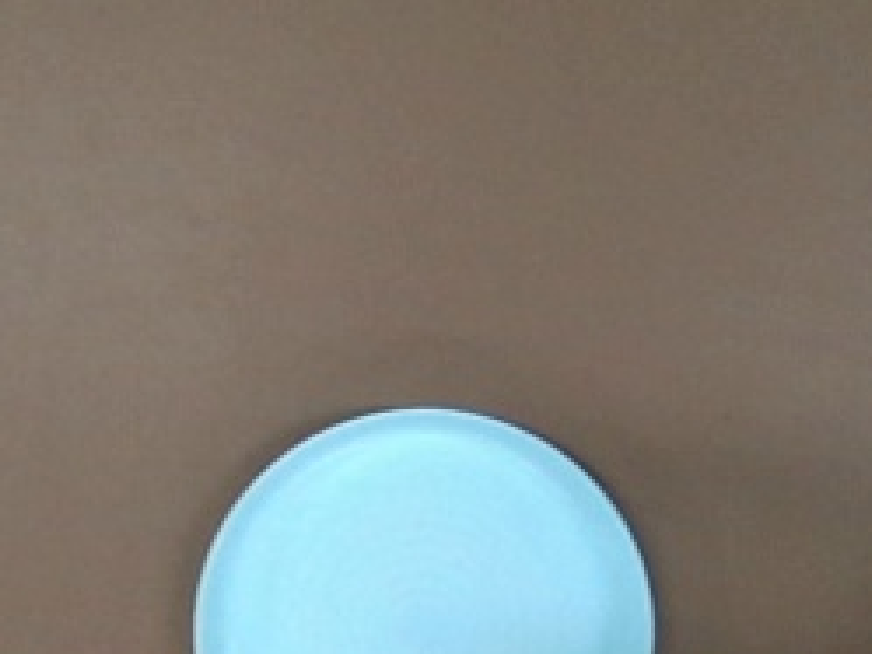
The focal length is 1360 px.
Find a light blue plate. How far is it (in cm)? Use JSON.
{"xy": [421, 634], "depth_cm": 56.6}
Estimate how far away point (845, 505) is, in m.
0.56
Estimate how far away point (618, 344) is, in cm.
55.7
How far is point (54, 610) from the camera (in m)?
0.58
